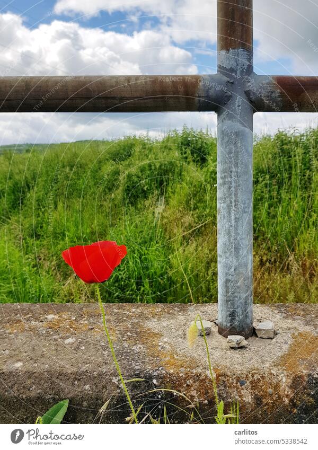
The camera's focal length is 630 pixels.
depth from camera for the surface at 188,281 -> 1240 mm
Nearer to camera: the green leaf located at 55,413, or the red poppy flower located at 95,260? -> the red poppy flower
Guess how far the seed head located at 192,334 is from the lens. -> 734 mm
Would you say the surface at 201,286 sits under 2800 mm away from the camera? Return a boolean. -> true
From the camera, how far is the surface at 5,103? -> 943 mm
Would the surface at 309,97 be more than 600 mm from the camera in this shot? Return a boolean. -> true
